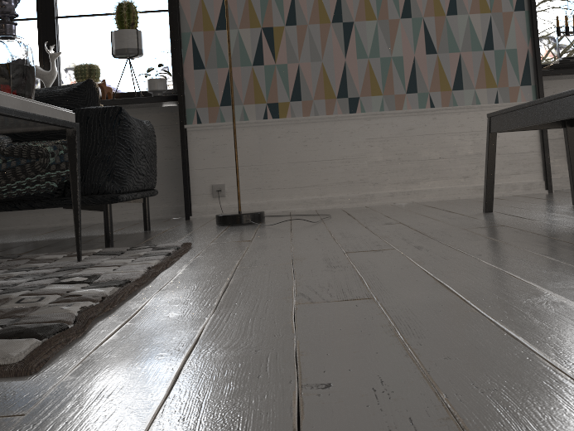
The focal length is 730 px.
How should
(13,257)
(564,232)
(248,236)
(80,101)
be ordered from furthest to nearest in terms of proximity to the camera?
(80,101) > (248,236) > (13,257) > (564,232)

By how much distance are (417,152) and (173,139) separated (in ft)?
5.36

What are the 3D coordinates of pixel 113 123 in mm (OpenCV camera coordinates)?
(-719, -381, 3047)

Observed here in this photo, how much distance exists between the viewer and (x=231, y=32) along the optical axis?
183 inches

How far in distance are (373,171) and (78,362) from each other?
12.1 feet

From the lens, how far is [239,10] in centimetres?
463

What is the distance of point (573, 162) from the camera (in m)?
3.34

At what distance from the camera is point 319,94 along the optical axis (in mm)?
4659

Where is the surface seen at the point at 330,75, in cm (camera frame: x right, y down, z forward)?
(28, -90, 465)

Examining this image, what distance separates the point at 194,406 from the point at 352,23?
4.06m

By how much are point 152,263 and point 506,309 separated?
1198mm

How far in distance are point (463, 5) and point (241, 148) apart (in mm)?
1720

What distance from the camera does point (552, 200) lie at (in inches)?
155

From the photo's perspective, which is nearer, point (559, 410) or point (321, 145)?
point (559, 410)

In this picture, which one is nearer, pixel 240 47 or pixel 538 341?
pixel 538 341

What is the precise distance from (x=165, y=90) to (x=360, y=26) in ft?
4.34

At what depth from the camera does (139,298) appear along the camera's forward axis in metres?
1.67

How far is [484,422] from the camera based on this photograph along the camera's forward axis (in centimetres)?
75

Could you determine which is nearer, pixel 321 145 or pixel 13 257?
pixel 13 257

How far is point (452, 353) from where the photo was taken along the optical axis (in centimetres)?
102

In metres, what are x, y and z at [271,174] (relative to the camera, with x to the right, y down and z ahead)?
(-0.10, -0.26, 4.69)

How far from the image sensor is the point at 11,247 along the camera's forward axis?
3455mm

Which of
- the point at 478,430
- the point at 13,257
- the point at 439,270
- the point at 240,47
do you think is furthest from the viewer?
the point at 240,47
